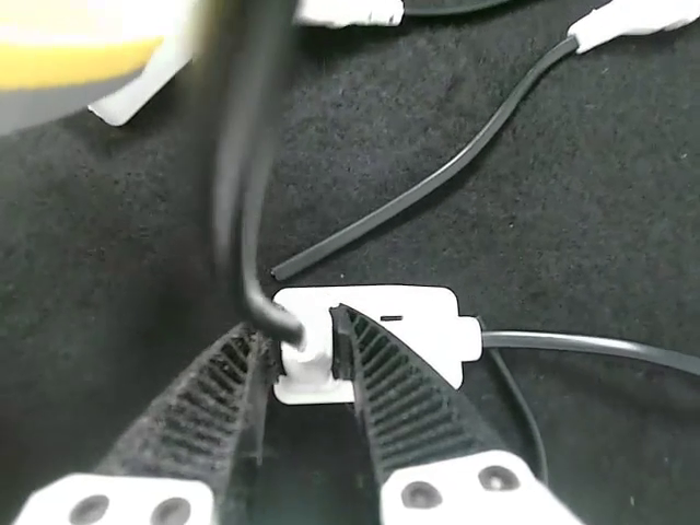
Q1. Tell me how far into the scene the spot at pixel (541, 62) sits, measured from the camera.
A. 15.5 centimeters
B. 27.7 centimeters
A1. A.

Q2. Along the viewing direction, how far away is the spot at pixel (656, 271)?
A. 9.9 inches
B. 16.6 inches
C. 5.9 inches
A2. C.

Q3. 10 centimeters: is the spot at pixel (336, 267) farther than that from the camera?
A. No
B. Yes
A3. B.

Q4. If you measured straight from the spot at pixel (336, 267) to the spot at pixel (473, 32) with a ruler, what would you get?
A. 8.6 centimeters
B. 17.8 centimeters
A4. A.

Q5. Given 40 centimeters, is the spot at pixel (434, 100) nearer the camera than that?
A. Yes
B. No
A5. A.

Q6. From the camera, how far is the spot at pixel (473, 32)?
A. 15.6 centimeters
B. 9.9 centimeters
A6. A.

